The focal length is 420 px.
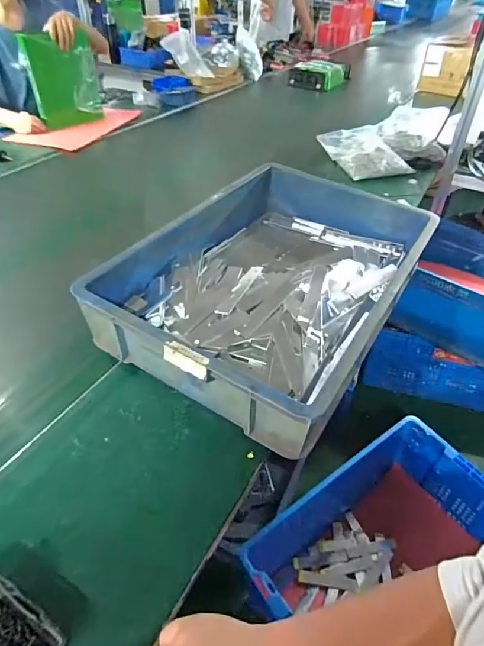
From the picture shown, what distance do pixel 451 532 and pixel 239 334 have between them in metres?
0.90

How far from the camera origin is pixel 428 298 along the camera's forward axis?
1340mm

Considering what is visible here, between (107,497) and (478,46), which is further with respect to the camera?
(478,46)

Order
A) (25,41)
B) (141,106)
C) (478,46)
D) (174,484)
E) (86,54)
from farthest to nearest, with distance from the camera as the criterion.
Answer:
(141,106), (86,54), (25,41), (478,46), (174,484)

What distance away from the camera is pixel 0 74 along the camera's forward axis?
166.9 centimetres

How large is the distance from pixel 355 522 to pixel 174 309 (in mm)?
928

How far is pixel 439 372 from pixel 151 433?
1282 millimetres

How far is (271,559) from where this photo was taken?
1.17 metres

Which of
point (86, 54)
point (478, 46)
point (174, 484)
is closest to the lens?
point (174, 484)

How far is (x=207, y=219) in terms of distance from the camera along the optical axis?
0.83 metres

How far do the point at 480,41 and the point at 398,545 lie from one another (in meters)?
1.49

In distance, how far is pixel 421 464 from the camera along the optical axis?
113.4cm

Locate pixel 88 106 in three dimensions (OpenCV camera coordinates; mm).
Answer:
(-597, -846, 1619)

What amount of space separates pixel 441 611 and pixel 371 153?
134.3 centimetres

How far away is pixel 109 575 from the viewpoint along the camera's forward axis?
0.49m

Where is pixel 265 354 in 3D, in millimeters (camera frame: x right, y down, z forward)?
(39, 50, 678)

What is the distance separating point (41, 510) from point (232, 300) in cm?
39.6

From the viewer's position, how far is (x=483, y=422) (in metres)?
1.52

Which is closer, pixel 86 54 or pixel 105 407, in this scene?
pixel 105 407

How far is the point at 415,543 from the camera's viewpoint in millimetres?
1182

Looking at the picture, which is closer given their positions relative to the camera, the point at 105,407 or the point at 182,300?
the point at 105,407

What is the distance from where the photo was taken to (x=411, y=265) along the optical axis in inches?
29.30

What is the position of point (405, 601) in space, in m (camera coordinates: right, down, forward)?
(0.139, 0.236, 0.363)
